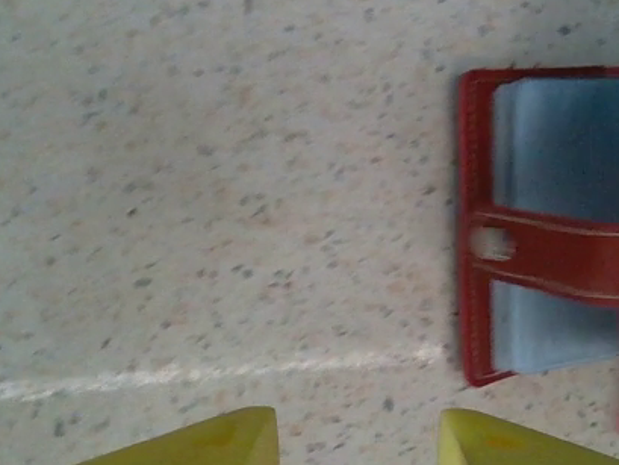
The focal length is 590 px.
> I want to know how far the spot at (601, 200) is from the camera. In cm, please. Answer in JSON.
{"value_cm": 18.8}
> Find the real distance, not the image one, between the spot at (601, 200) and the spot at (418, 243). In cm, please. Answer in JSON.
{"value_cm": 6.3}
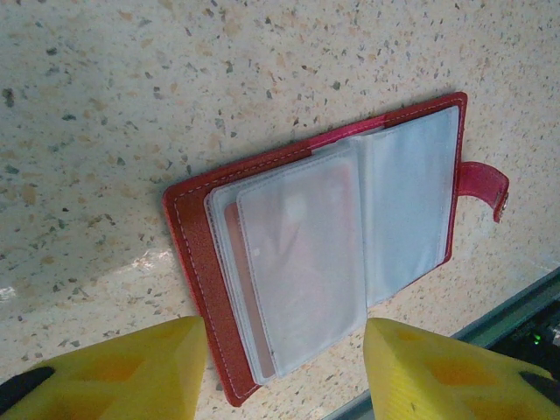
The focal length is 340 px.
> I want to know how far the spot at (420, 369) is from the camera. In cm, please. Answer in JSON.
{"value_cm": 6.3}
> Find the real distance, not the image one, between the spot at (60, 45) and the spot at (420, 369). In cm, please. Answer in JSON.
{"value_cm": 10.9}
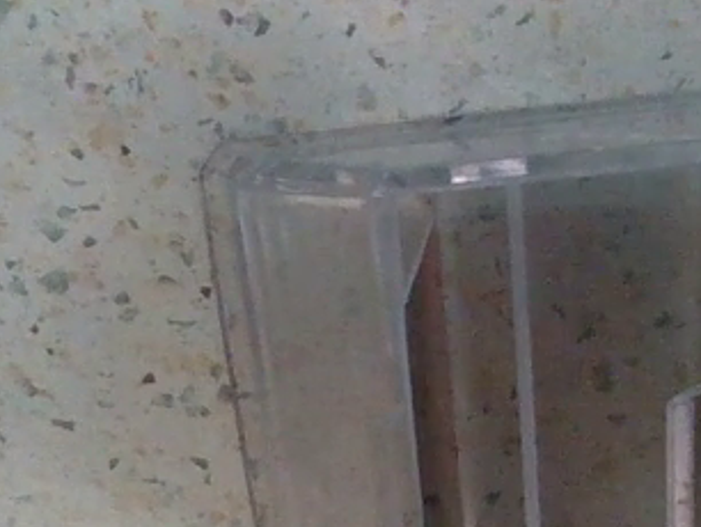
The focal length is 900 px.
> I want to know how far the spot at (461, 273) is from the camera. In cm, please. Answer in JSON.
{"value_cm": 13.5}
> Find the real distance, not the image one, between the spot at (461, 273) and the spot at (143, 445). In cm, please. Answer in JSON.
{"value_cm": 5.4}
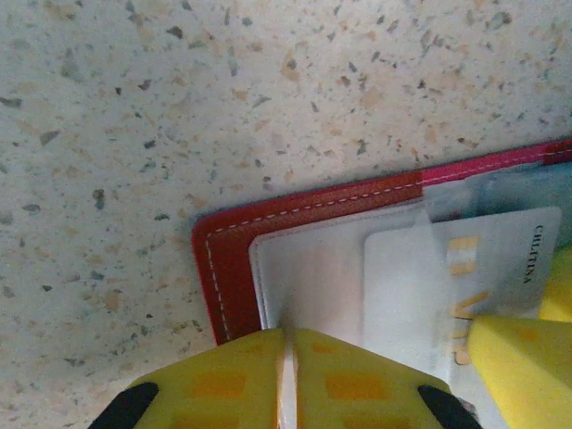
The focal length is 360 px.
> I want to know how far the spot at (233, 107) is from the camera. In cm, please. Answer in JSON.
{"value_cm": 7.4}
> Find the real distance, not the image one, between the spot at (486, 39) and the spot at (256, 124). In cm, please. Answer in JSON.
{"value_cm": 6.0}
